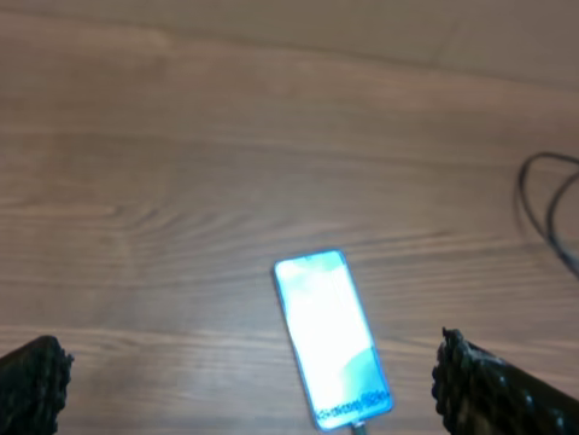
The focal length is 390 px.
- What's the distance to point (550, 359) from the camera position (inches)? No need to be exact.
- Around 17 inches.
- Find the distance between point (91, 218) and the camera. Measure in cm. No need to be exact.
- Around 38 centimetres.
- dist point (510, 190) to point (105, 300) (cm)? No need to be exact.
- Around 49 centimetres.
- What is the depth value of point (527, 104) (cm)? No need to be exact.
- Around 59 centimetres.
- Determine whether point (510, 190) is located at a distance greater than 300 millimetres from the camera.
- Yep.
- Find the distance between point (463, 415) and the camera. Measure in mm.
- Around 89 millimetres.
